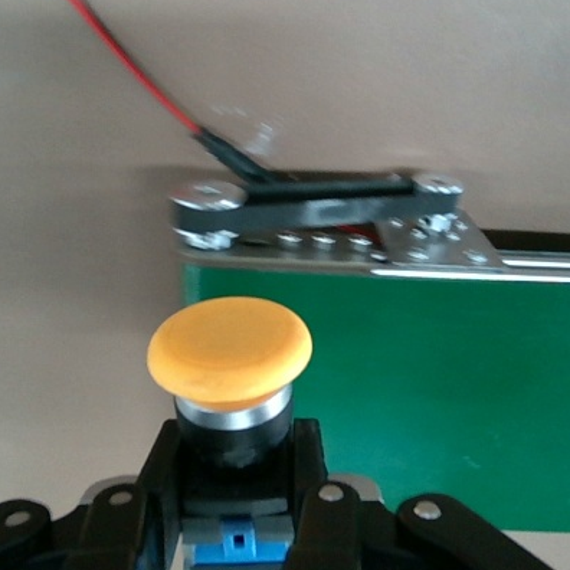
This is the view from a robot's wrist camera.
the yellow button @ column 225, row 350 - width:
4 cm.
depth at the yellow button @ column 225, row 350:
13 cm.
